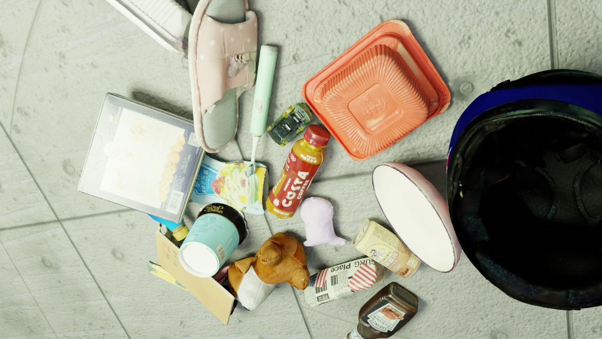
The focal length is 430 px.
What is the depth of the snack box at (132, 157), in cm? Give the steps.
Endpoints: (92, 138), (198, 173)
True size ≈ 19.4 cm
Apparent size = sqrt((198 - 92)^2 + (173 - 138)^2) = 112 px
Distance = focal length * true size / apparent size = 430 * 19.4 / 112 = 74.5 cm
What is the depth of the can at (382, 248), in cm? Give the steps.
Endpoints: (357, 230), (418, 268)
True size ≈ 12.6 cm
Apparent size = sqrt((418 - 357)^2 + (268 - 230)^2) = 72 px
Distance = focal length * true size / apparent size = 430 * 12.6 / 72 = 75.2 cm
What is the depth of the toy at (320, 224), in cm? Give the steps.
Endpoints: (317, 196), (317, 245)
True size ≈ 8.8 cm
Apparent size = 245 - 196 = 49 px
Distance = focal length * true size / apparent size = 430 * 8.8 / 49 = 77.2 cm
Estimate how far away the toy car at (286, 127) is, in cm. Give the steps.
Endpoints: (273, 139), (309, 107)
True size ≈ 8.0 cm
Apparent size = sqrt((309 - 273)^2 + (139 - 107)^2) = 48 px
Distance = focal length * true size / apparent size = 430 * 8.0 / 48 = 71.7 cm
